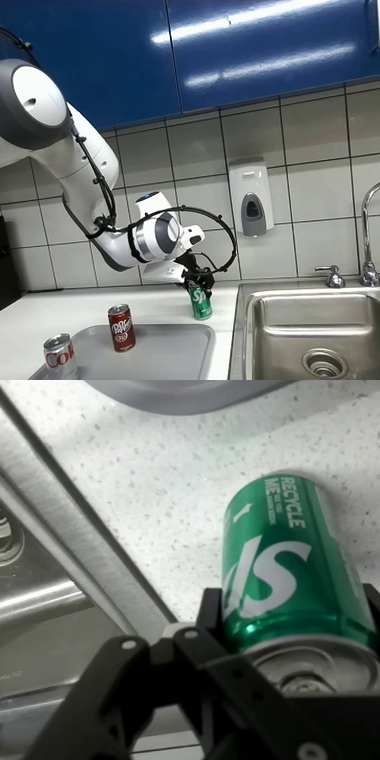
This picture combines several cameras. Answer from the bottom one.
the green can located at column 286, row 554 z-depth: 14.3 centimetres
the spot at column 282, row 729 z-depth: 7.4 centimetres
the spot at column 109, row 485 z-depth: 20.7 centimetres
the spot at column 59, row 669 z-depth: 37.6 centimetres
the spot at column 63, row 475 z-depth: 20.8 centimetres
